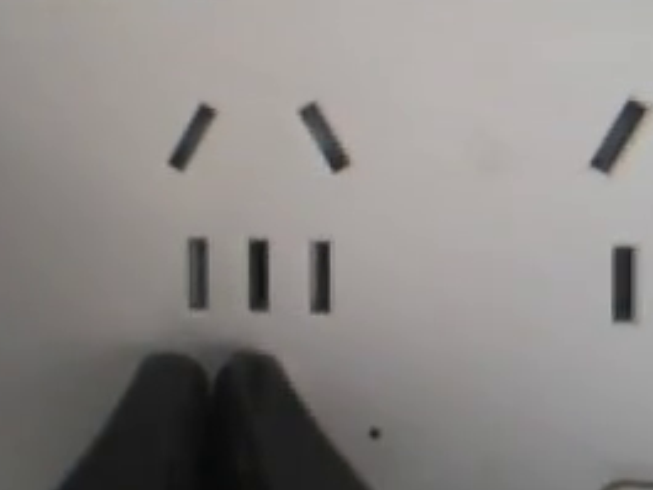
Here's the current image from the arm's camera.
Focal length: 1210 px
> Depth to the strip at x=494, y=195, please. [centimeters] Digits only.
11.7
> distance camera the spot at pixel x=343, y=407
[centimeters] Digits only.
11.9
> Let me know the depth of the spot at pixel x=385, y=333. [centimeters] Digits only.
11.9
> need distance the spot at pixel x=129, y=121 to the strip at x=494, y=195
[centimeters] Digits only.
3.6
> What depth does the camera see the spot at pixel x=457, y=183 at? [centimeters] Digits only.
11.7
